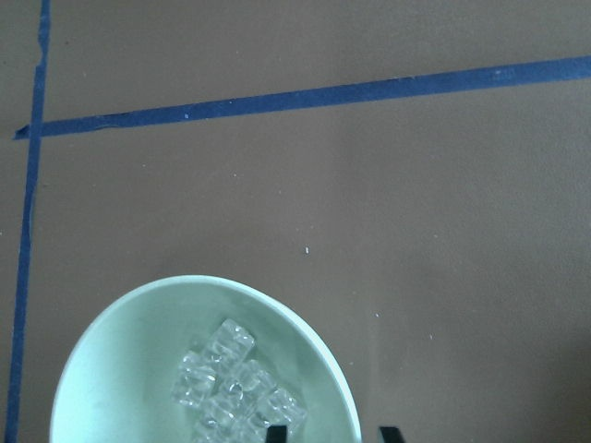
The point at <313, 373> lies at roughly 20.2 cm from the camera.
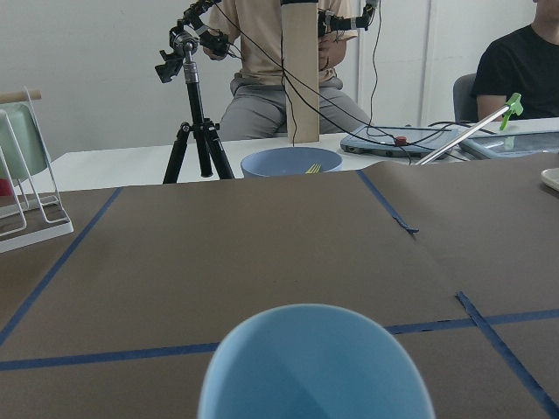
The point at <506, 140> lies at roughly 106.6 cm from the camera.
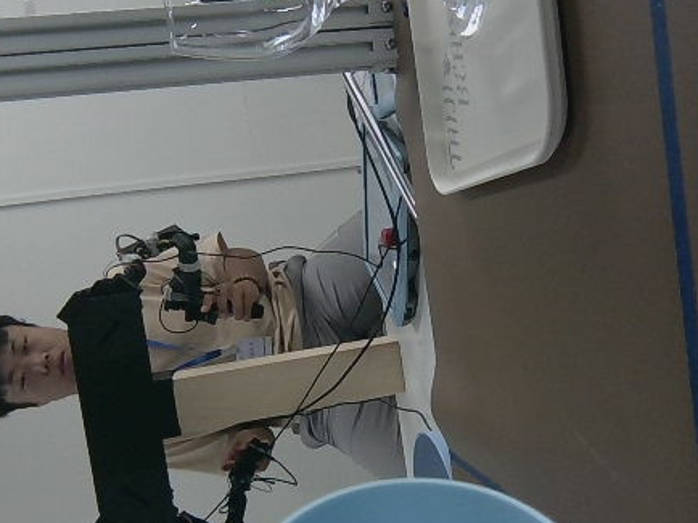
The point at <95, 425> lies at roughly 121.4 cm from the camera.
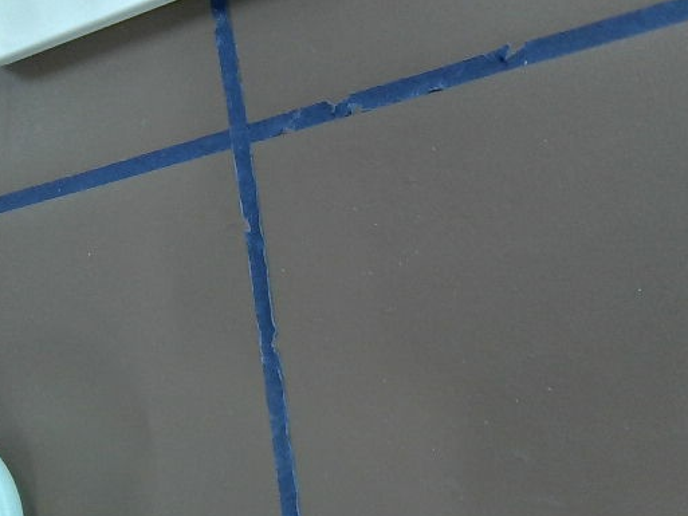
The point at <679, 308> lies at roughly 23.8 cm from the camera.
